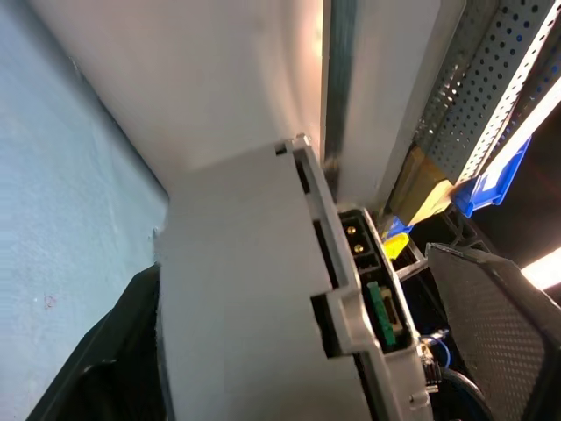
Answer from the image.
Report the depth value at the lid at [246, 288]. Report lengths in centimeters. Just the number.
6.6

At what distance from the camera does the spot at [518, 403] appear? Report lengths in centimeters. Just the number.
6.7

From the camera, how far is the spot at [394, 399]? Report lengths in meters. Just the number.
0.061

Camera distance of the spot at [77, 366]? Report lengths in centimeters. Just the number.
6.1

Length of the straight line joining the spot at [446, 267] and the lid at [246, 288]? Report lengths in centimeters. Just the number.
5.9

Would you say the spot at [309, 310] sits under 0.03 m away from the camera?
no

